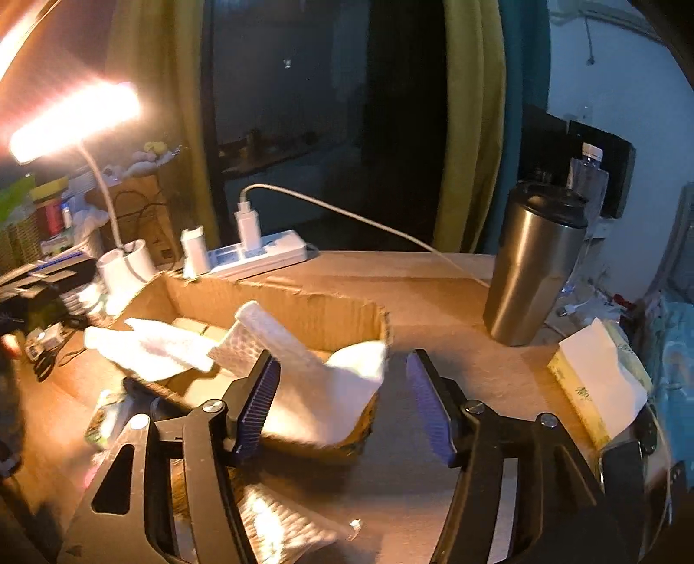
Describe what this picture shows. A two-fingered gripper is held over a wooden desk with an open cardboard box holding white paper or cloth, a metal tumbler, a pack of tissues, a lit lamp and a power strip in front of a dark window with curtains.
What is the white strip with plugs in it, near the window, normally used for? Powering several electrical devices
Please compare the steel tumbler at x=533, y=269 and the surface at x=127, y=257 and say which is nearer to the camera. steel tumbler at x=533, y=269
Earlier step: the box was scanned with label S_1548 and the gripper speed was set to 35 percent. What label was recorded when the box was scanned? S_1548
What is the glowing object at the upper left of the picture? A desk lamp
